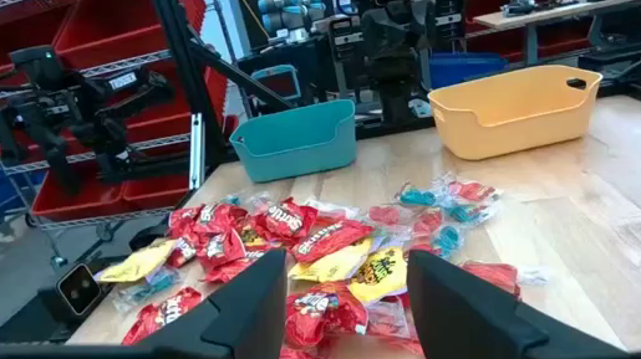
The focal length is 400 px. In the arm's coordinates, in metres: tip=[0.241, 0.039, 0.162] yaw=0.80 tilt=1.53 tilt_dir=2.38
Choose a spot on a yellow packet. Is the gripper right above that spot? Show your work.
Yellow packet: at (148, 259)
Where the gripper would land: below the picture
Offset right in the picture ≈ -0.237 m
Offset up in the picture ≈ 0.302 m
Picture right, in the arm's axes = (cos(yaw), sin(yaw)) = (cos(0.80), sin(0.80)) = (0.697, 0.717)
Picture up, in the arm's axes = (-sin(yaw), cos(yaw)) = (-0.717, 0.697)
Move = offset right × picture right + offset up × picture up = -0.237 × (0.697, 0.717) + 0.302 × (-0.717, 0.697) = (-0.382, 0.041) m
New position = tip + move = (0.241, 0.039) + (-0.382, 0.041) = (-0.141, 0.080) m
Distance to move = √((-0.382)² + 0.041²) = 0.384 m
Lined up (within 0.02 m)? 0.384 ≥ 0.02, so no
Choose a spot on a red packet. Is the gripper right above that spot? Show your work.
Red packet: at (347, 230)
Where the gripper would land: below the picture
Offset right in the picture ≈ -0.008 m
Offset up in the picture ≈ 0.287 m
Picture right, in the arm's axes = (cos(yaw), sin(yaw)) = (cos(0.80), sin(0.80)) = (0.697, 0.717)
Picture up, in the arm's axes = (-sin(yaw), cos(yaw)) = (-0.717, 0.697)
Move = offset right × picture right + offset up × picture up = -0.008 × (0.697, 0.717) + 0.287 × (-0.717, 0.697) = (-0.211, 0.194) m
New position = tip + move = (0.241, 0.039) + (-0.211, 0.194) = (0.030, 0.233) m
Distance to move = √((-0.211)² + 0.194²) = 0.287 m
Lined up (within 0.02 m)? 0.287 ≥ 0.02, so no
